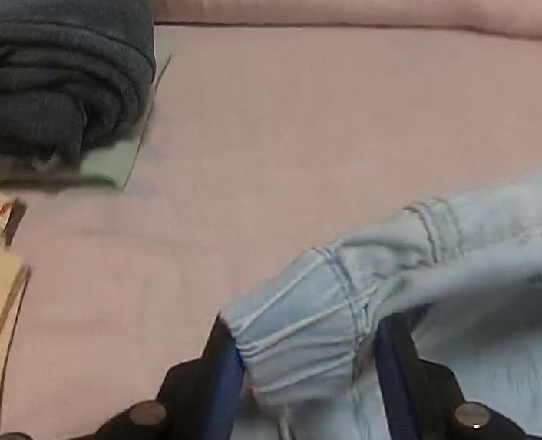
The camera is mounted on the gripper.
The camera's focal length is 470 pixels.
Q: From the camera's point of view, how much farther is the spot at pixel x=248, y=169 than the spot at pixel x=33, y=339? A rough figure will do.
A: Relative to the camera, the spot at pixel x=248, y=169 is deeper than the spot at pixel x=33, y=339 by 0.09 meters.
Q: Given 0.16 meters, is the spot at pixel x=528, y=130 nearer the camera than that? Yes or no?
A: no
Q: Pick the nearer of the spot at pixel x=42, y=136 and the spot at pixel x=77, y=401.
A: Looking at the spot at pixel x=42, y=136 and the spot at pixel x=77, y=401, the camera sits closer to the spot at pixel x=77, y=401.
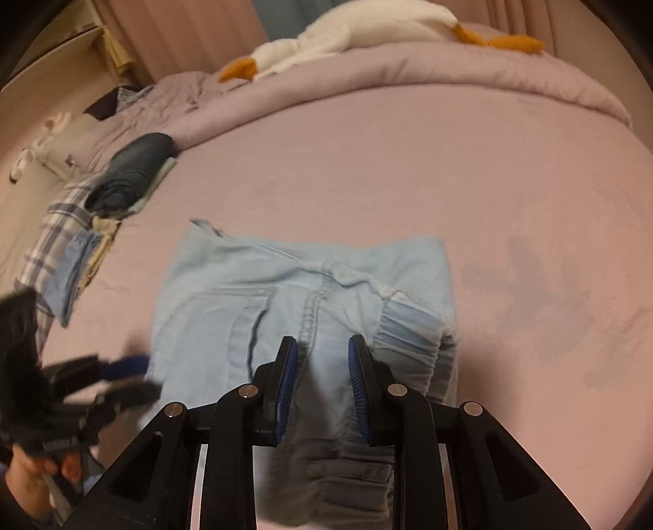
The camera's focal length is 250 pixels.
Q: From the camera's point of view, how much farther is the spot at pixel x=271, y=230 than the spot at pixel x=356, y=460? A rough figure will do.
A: Relative to the camera, the spot at pixel x=271, y=230 is deeper than the spot at pixel x=356, y=460 by 0.12 meters.
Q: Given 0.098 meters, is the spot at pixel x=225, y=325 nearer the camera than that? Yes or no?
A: no
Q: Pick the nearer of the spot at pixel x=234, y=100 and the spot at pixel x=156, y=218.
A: Looking at the spot at pixel x=234, y=100 and the spot at pixel x=156, y=218, the camera sits closer to the spot at pixel x=156, y=218.
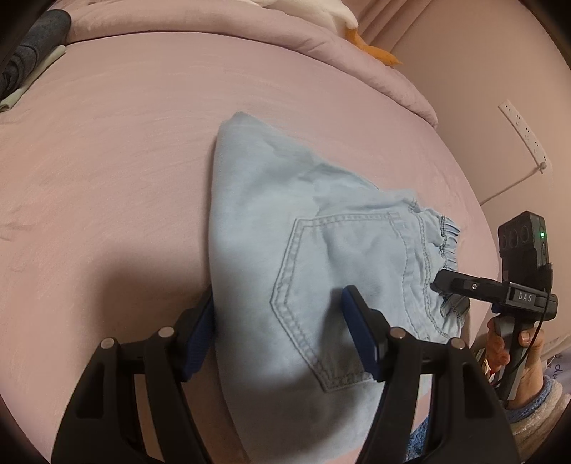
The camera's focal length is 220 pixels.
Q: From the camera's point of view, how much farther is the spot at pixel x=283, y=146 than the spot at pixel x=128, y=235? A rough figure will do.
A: Relative to the camera, the spot at pixel x=283, y=146 is deeper than the spot at pixel x=128, y=235 by 0.05 meters.
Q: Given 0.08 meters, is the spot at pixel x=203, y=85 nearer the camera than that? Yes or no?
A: no
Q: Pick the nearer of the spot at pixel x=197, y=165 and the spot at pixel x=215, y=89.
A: Looking at the spot at pixel x=197, y=165 and the spot at pixel x=215, y=89, the camera sits closer to the spot at pixel x=197, y=165.
